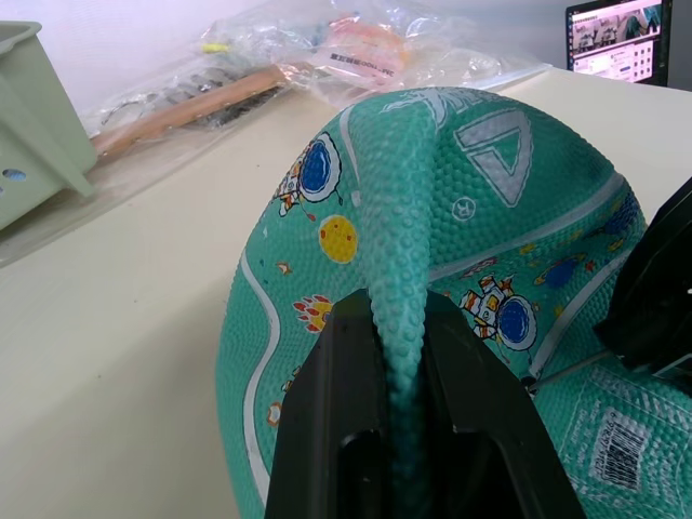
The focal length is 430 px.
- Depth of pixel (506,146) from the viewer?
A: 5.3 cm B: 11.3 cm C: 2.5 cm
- B: 11.3 cm
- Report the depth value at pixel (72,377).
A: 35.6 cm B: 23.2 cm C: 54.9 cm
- B: 23.2 cm
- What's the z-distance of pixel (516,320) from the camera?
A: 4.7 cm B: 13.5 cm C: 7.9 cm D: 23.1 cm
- B: 13.5 cm
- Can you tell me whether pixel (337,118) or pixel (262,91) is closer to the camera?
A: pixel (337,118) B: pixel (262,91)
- A: pixel (337,118)
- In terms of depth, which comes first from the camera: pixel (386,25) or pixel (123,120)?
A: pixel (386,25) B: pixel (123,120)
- B: pixel (123,120)
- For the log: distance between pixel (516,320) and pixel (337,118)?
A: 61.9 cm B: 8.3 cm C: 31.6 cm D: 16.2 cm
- B: 8.3 cm
